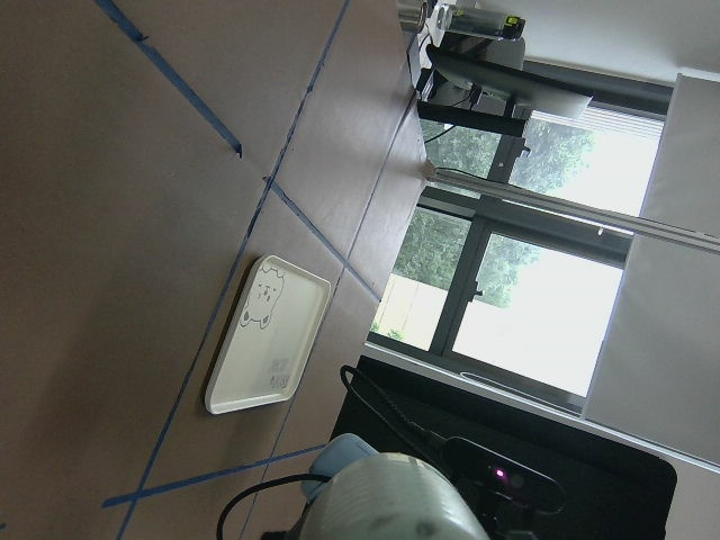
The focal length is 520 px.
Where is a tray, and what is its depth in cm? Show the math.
Location: (281, 306)
Edge pixels: (244, 408), (295, 267)
Size in pixels = sqrt((295 - 244)^2 + (408 - 267)^2) = 150 px
Real size: about 22.4 cm
Depth = focal length * real size / size in pixels = 520 * 22.4 / 150 = 77.7 cm
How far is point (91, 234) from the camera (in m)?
0.41
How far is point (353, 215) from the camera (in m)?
0.99
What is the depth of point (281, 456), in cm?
103.1
